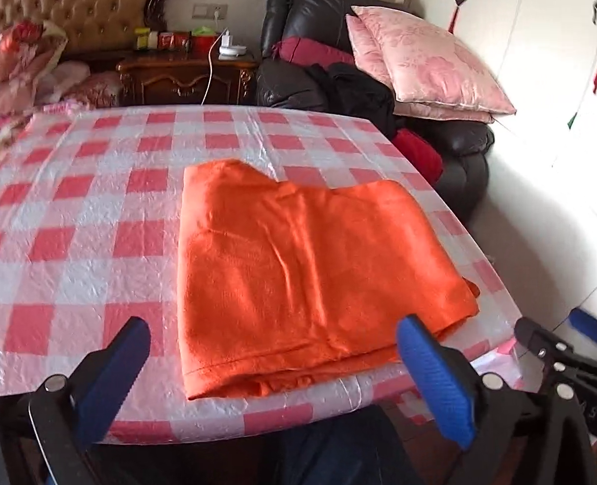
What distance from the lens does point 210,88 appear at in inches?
41.99

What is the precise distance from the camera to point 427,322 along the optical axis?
266 mm

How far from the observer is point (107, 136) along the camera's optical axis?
43.9cm

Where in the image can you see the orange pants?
(310, 275)

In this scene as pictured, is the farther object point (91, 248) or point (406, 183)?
point (406, 183)

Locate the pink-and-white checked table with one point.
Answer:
[55,230]

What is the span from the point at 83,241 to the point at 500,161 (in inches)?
50.34

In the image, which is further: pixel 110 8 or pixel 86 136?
pixel 110 8

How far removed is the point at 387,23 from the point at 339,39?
0.269 m

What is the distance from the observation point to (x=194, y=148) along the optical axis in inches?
17.70

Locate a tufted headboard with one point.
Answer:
(45, 5)

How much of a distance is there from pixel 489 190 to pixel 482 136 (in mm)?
217

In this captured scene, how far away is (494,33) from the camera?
0.821m

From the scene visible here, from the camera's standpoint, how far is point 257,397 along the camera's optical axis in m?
0.217

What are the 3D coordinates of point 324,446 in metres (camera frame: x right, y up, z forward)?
(0.034, -0.230, 0.286)

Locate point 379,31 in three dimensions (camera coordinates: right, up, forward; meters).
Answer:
(0.308, 0.751, 0.866)

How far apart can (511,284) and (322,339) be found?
1066 mm

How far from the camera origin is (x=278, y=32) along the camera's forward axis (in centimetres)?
109.9

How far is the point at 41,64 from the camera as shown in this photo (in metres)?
0.766

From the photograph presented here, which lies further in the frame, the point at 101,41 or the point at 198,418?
the point at 101,41
